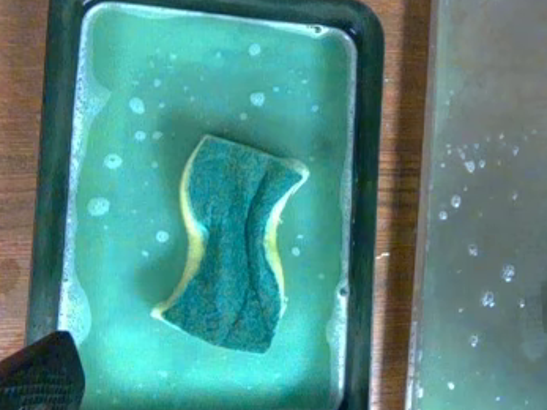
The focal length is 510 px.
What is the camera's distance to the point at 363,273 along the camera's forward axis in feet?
1.069

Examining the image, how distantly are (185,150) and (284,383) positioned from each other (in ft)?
0.525

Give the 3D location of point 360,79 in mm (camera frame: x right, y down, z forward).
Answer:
(58, -83, 331)

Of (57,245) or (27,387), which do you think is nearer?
(27,387)

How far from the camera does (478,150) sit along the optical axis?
0.356 m

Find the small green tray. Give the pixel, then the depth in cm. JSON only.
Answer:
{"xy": [364, 207], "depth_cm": 32.6}

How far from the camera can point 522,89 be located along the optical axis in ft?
1.186

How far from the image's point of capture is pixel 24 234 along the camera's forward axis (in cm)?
32.3

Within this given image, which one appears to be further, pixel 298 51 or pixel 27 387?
pixel 298 51

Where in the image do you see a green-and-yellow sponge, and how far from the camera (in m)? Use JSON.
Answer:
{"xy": [232, 243], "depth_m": 0.312}

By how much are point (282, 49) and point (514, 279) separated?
0.230m

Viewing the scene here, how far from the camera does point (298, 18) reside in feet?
1.065

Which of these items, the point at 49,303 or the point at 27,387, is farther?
the point at 49,303

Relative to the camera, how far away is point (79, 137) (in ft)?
1.055

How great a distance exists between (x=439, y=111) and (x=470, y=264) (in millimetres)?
111

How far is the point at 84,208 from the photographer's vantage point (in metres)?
0.322

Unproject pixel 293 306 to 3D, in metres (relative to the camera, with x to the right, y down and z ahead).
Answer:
(0.014, 0.065, 0.334)

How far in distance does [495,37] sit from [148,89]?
9.87 inches

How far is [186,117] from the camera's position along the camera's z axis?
1.077 ft
